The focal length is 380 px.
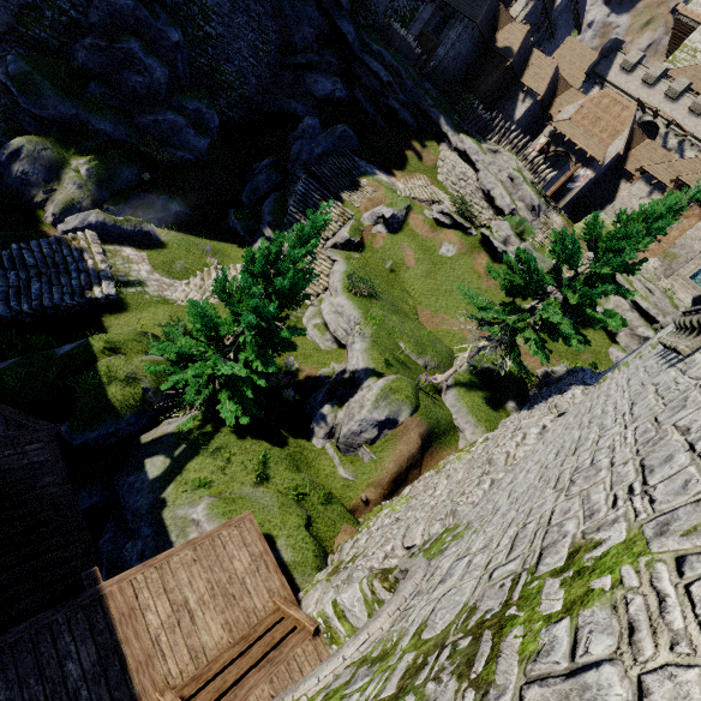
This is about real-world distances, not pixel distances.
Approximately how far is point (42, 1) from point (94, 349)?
20.5 m

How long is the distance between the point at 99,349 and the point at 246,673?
34.4 feet

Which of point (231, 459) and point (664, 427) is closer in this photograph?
point (664, 427)

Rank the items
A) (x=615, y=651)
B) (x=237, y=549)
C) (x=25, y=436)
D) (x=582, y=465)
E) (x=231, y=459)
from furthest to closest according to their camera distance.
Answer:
(x=231, y=459) → (x=25, y=436) → (x=237, y=549) → (x=582, y=465) → (x=615, y=651)

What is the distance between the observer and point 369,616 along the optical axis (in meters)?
7.17

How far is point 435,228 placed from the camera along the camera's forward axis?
25534 millimetres

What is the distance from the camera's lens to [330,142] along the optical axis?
27315 mm

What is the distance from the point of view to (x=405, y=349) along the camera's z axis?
16578mm

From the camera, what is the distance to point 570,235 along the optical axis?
12.3m

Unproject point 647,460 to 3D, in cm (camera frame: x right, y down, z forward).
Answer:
(283, 104, 364)

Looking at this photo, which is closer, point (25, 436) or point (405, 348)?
point (25, 436)

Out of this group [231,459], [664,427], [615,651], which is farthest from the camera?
[231,459]

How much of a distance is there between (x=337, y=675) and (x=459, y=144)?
3468cm

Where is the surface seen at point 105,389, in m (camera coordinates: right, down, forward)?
(-7.52, 1.18, 11.93)

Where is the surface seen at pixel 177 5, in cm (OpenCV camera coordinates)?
(-1024, -2040, 2233)

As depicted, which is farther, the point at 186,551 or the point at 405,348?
the point at 405,348

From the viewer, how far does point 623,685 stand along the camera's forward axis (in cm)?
158

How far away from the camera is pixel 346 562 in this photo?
9.62 m

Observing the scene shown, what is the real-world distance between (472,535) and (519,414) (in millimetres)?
10426

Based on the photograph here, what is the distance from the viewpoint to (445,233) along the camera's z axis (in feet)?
82.7

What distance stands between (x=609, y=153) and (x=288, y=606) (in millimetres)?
39896

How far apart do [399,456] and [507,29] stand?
41.0 m

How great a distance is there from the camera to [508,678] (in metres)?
2.14
